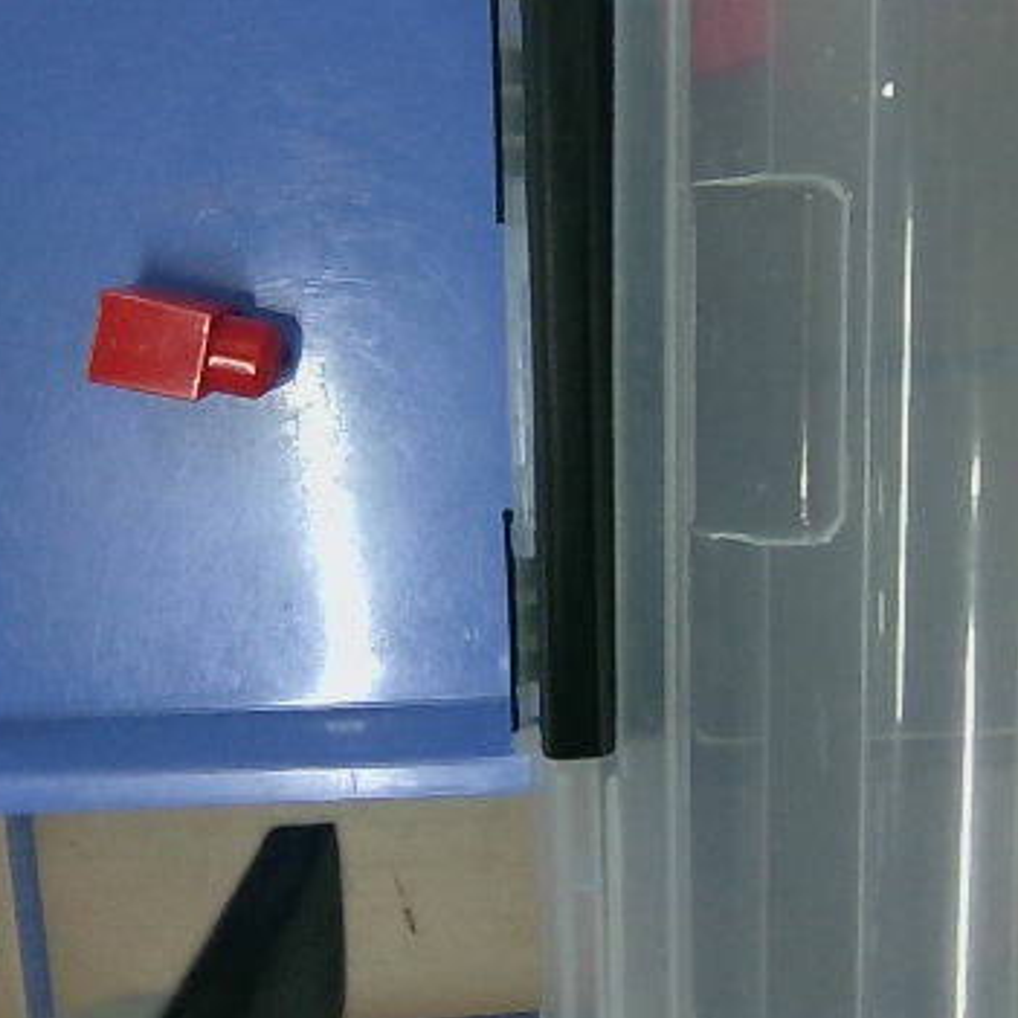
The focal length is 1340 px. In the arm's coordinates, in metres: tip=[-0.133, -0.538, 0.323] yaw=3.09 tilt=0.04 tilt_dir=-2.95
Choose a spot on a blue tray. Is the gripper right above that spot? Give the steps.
Blue tray: at (91, 47)
Spot straight below the gripper: (658, 425)
Offset right in the picture ≈ -0.192 m
Offset up in the picture ≈ 0.134 m
Picture right, in the arm's axes = (cos(yaw), sin(yaw)) = (cos(3.09), sin(3.09)) = (-0.999, 0.052)
Picture up, in the arm's axes = (-sin(yaw), cos(yaw)) = (-0.052, -0.999)
Move = offset right × picture right + offset up × picture up = -0.192 × (-0.999, 0.052) + 0.134 × (-0.052, -0.999) = (0.185, -0.144) m
Target = tip + move = (-0.133, -0.538) + (0.185, -0.144) = (0.052, -0.682) m
Length of the move = √(0.185² + (-0.144)²) = 0.234 m
Lined up (within 0.02 m)? 0.234 ≥ 0.02, so no
